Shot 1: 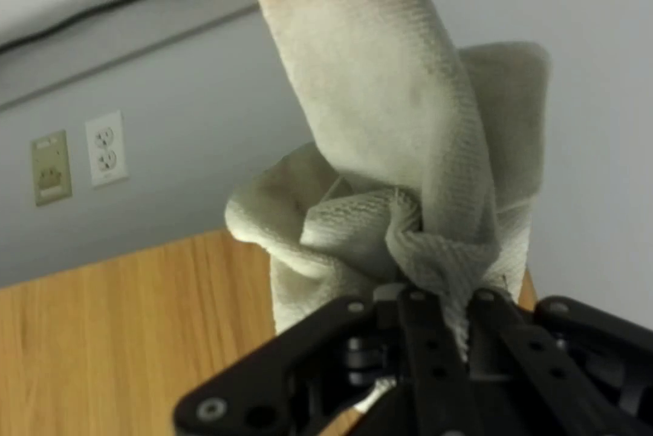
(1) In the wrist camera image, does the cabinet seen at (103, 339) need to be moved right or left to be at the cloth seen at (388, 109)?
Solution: right
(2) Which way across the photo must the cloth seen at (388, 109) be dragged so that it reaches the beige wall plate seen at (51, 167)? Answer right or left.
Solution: left
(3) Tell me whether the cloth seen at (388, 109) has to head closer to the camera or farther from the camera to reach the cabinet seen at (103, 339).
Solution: farther
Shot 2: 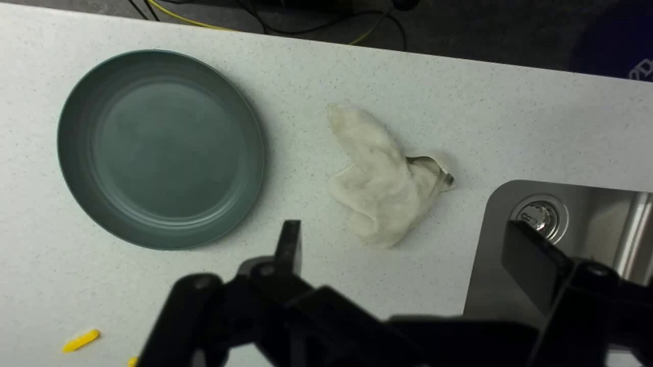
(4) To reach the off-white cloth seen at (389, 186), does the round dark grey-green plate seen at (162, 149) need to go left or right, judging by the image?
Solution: right
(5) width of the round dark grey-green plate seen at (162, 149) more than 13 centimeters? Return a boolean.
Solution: true
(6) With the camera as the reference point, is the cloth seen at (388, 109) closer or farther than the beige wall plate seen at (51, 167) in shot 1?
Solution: closer
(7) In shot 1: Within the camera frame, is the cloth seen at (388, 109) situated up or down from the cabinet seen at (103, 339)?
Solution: up
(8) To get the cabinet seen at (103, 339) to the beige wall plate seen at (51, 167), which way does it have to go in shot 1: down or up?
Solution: up
